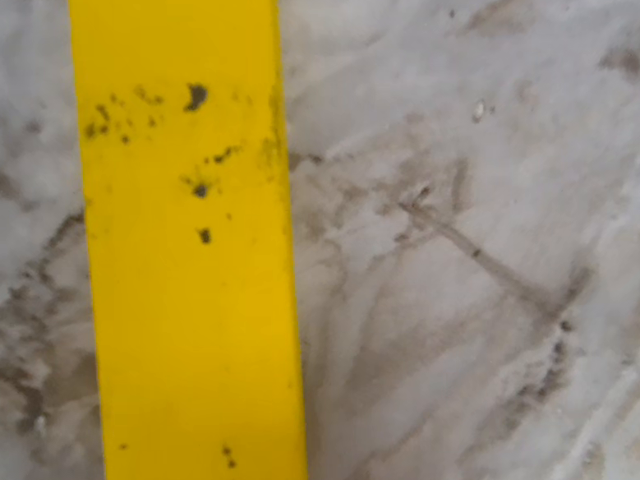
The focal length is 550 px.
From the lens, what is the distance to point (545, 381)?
0.304ft

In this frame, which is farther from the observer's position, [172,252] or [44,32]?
[44,32]

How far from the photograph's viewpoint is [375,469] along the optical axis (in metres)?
0.090

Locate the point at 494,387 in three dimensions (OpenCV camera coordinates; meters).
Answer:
(0.031, 0.024, 0.093)

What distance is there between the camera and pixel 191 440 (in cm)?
7.8

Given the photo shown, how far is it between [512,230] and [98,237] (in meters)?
0.067

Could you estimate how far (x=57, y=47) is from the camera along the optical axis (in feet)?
0.338

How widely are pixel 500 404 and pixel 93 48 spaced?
8.2 cm

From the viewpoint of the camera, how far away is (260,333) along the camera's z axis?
0.265 ft

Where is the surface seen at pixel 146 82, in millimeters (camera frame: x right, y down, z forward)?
(-25, -20, 87)

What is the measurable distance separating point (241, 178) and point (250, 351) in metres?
0.024

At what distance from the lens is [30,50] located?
0.338ft

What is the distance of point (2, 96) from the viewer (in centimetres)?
10.2

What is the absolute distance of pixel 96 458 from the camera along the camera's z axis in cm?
9.2

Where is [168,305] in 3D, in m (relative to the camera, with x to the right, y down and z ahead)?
(-0.022, 0.010, 0.082)

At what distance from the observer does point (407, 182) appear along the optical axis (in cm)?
9.9

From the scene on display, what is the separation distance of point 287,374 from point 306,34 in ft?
0.181

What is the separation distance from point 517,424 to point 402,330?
0.083 feet

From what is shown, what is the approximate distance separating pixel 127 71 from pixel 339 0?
0.126ft

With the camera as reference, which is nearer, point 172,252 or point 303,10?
point 172,252
